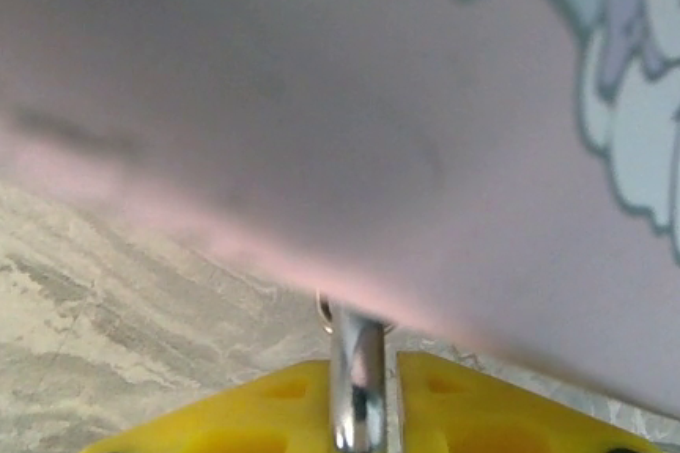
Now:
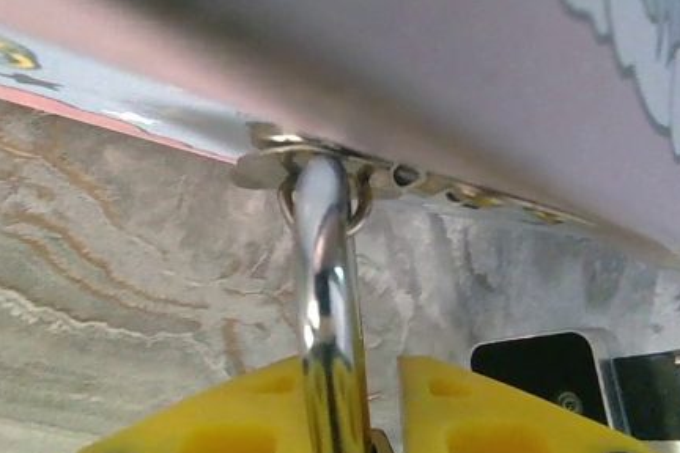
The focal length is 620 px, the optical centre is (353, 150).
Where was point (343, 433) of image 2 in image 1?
on the gripper
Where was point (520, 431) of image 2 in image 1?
on the gripper
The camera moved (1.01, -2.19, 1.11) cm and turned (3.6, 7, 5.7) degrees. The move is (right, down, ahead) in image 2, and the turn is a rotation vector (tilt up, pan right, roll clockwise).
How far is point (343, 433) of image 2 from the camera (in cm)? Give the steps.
Same point in image 1: it moves with the camera, so can't triangulate
Depth ~ 6.0 cm
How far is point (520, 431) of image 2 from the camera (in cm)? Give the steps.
Same point in image 1: it moves with the camera, so can't triangulate
Depth ~ 6.7 cm
